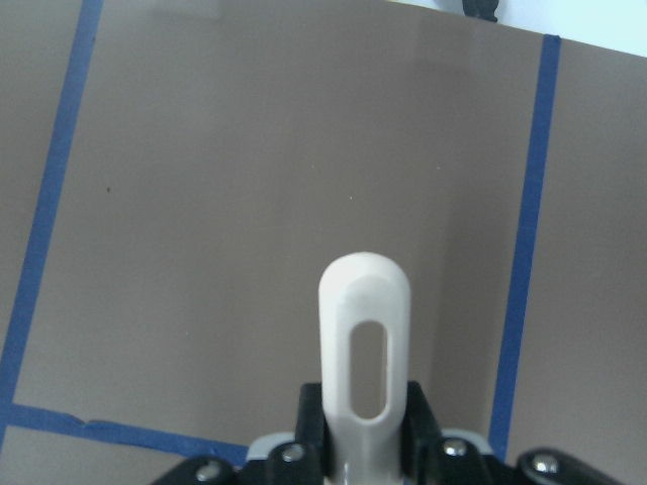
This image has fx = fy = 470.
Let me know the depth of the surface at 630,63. Close to 24.6 cm.
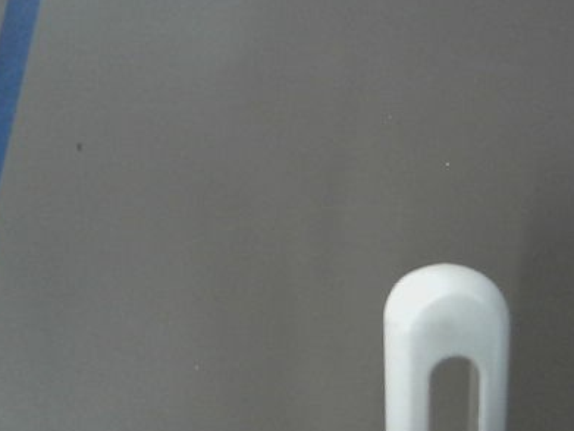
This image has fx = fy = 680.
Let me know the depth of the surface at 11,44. Close to 23.4 cm.
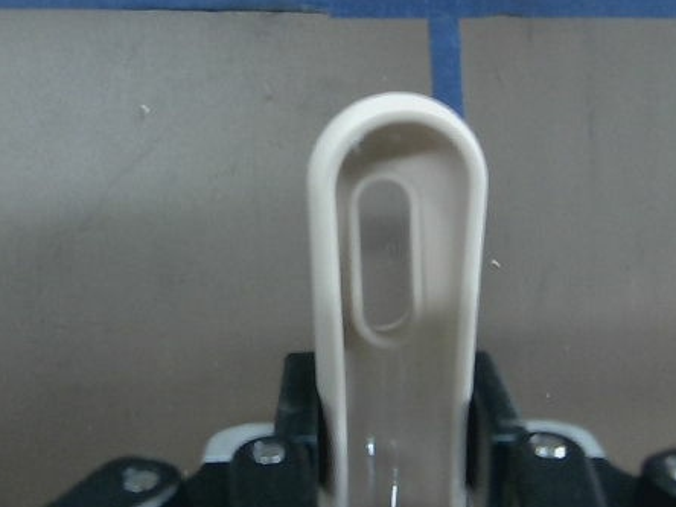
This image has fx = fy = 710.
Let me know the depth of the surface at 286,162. Close to 22.6 cm.
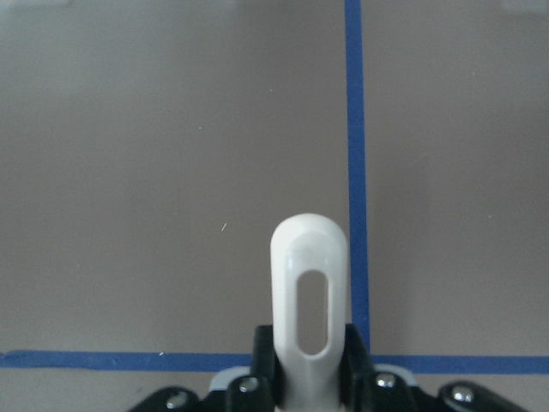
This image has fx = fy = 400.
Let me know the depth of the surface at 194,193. Close to 22.7 cm.
